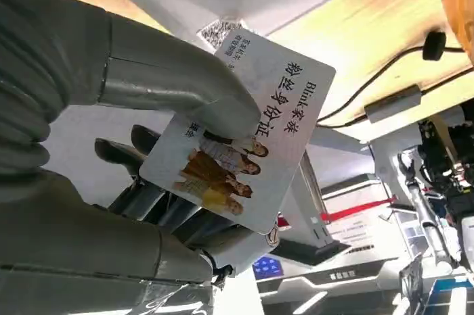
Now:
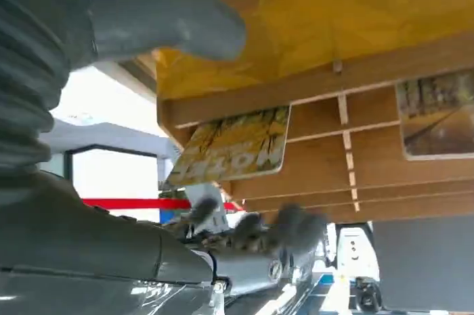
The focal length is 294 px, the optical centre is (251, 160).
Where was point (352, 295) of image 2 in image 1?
out of view
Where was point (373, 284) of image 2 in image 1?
out of view
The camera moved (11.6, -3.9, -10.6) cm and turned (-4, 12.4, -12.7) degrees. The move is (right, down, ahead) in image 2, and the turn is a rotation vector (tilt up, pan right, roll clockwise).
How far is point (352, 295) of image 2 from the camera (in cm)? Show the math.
Match in image 1: out of view, so can't triangulate
Depth by eye ≈ 207.7 cm
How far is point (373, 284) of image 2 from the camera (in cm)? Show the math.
Match in image 1: out of view, so can't triangulate
Depth by eye ≈ 204.3 cm
